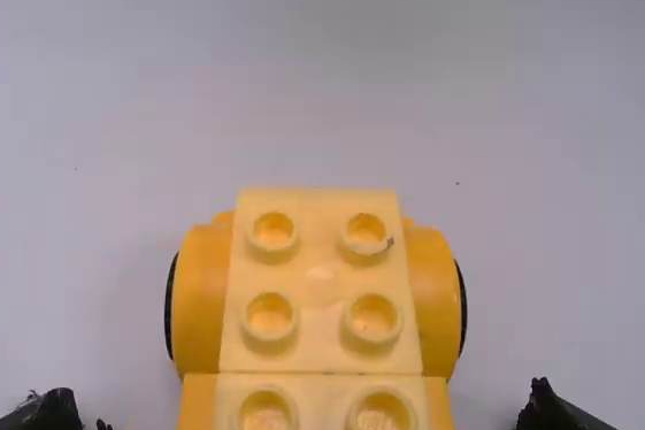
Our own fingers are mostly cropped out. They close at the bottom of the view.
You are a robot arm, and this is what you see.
Homework: in the wrist camera image, how far above or below the gripper axis is the pale yellow block near (299,255), in cm? Answer in a sentence.
Answer: Offset is 3.7 cm up.
